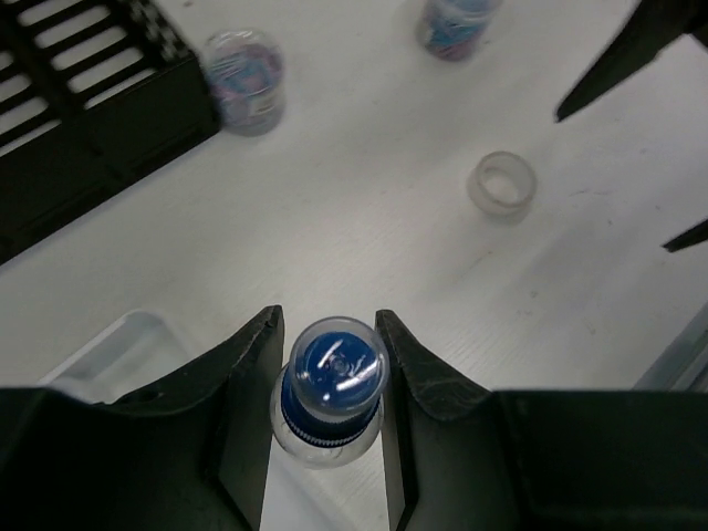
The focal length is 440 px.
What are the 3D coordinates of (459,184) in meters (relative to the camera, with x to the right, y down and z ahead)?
(0.094, -0.070, 0.356)

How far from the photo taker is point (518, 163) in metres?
0.365

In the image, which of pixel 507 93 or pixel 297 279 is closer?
pixel 297 279

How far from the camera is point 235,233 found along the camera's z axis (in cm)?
32.6

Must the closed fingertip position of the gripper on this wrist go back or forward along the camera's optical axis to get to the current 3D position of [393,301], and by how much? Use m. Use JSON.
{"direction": "forward", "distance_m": 0.181}

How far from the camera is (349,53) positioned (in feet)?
1.209

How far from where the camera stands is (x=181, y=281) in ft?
1.030

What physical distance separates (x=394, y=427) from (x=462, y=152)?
315 mm

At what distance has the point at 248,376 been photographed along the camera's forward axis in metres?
0.095

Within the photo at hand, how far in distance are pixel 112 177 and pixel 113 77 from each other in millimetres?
92

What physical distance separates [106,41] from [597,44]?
0.432 m

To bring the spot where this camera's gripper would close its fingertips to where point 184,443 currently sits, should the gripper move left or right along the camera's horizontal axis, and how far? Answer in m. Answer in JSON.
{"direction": "left", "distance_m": 0.017}

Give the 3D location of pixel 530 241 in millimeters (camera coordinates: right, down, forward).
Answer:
(151, -23, 353)

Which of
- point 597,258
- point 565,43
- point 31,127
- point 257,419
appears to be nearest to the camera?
point 257,419

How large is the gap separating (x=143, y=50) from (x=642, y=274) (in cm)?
44.7

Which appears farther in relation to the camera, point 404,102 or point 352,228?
point 404,102

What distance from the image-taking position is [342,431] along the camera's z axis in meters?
0.103

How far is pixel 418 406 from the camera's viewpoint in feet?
0.221

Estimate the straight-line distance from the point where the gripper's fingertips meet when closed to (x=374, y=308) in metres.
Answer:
0.180

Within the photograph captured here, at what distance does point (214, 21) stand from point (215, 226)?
17.8 centimetres

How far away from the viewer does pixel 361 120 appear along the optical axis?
1.171 ft

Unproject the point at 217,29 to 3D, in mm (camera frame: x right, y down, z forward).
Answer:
(-107, -200, 358)

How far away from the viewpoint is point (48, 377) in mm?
257

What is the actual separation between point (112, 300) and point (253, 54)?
200 mm

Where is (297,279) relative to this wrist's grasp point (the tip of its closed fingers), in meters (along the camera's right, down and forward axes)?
(-0.031, -0.010, 0.175)

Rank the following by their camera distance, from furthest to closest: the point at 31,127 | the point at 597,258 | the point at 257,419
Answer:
the point at 597,258 → the point at 31,127 → the point at 257,419
